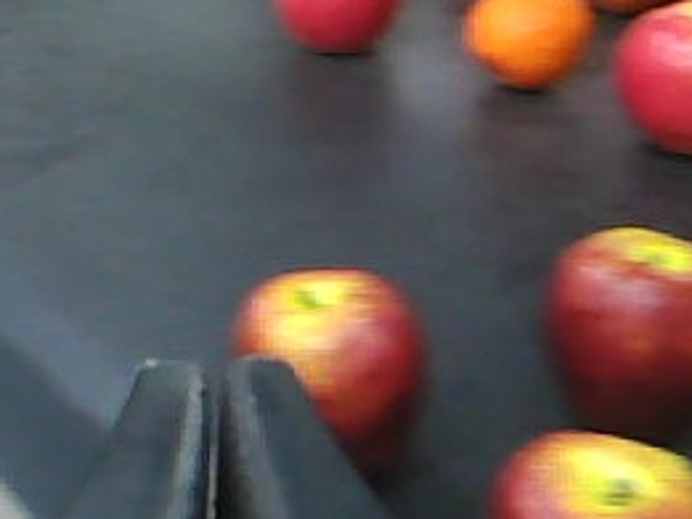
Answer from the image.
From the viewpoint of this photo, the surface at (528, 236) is 73.4cm away.
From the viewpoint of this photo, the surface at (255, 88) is 93.0cm away.
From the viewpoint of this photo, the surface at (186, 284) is 69.0cm away.
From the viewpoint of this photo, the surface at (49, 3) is 110.1cm away.
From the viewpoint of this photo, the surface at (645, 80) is 79.2cm away.
